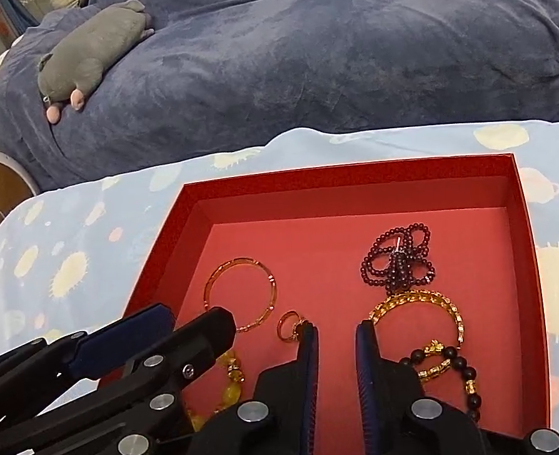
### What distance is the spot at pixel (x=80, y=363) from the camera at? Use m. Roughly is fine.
Roughly 0.14 m.

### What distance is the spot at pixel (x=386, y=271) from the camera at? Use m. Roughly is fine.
Roughly 0.23 m from the viewpoint.

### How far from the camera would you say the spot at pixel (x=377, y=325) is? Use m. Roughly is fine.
0.22 m.

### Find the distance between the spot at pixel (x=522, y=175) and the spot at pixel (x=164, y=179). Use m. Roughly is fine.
Around 0.35 m, point to point.

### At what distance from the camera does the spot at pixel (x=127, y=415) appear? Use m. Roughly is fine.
I'd say 0.08 m.

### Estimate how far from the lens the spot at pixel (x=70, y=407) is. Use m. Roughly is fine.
About 0.09 m.

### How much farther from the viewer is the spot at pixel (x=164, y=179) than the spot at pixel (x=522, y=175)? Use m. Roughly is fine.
0.18 m, approximately.

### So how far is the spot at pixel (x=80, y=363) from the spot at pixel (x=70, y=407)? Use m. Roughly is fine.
About 0.06 m, straight-line.

